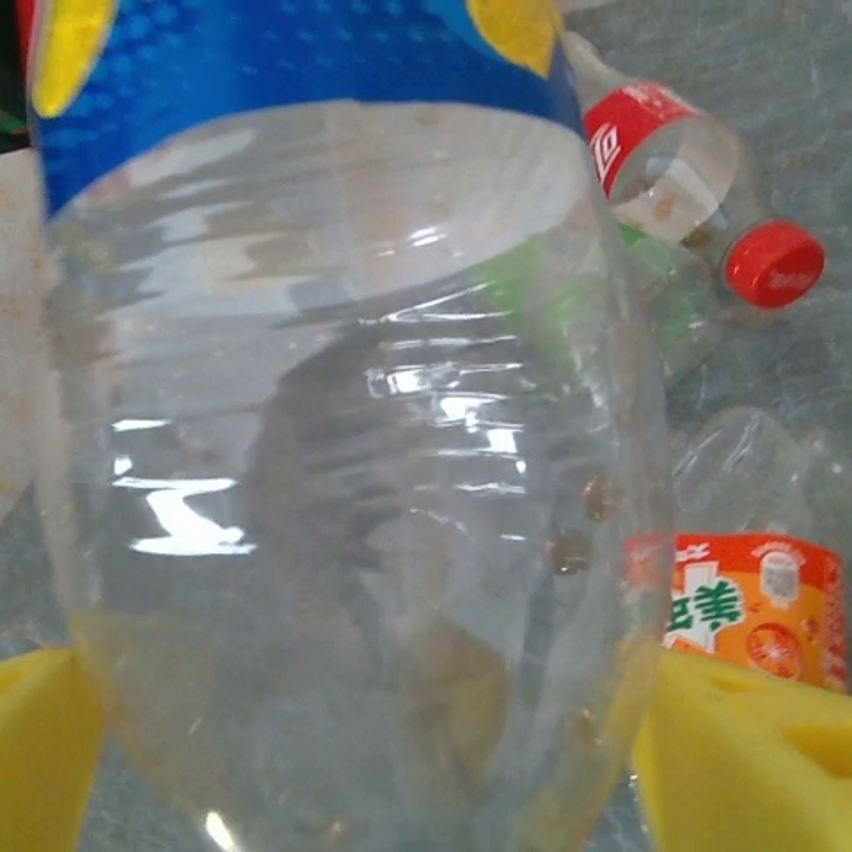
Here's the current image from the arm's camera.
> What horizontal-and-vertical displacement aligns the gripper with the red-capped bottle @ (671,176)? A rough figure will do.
0.13 m to the right; 0.04 m up
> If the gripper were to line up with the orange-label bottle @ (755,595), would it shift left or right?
right
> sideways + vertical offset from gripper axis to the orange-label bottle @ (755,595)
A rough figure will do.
0.10 m to the right; 0.05 m down
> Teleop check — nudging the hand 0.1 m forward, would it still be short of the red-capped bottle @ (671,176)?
yes
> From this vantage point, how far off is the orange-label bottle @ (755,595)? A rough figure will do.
0.18 m
